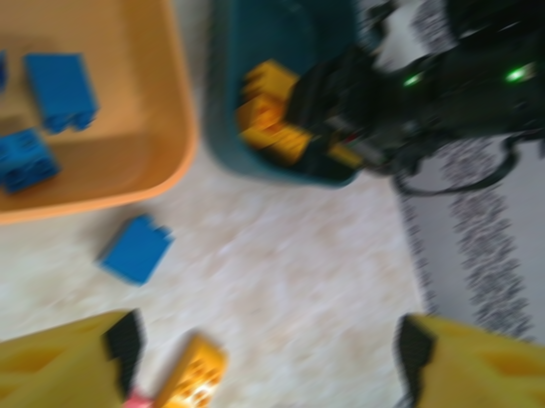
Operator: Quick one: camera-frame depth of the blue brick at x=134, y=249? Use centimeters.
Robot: 23.0 centimetres
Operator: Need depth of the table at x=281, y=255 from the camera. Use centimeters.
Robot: 34.9 centimetres
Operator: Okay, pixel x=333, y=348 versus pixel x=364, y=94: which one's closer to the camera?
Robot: pixel x=364, y=94
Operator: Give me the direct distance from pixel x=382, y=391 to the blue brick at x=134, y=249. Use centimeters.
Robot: 37.1 centimetres
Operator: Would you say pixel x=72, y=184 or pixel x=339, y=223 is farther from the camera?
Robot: pixel x=339, y=223
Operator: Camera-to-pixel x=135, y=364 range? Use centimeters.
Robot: 9.1 centimetres
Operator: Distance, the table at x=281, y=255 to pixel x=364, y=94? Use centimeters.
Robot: 18.0 centimetres
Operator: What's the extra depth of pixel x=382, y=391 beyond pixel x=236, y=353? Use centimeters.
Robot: 12.0 centimetres
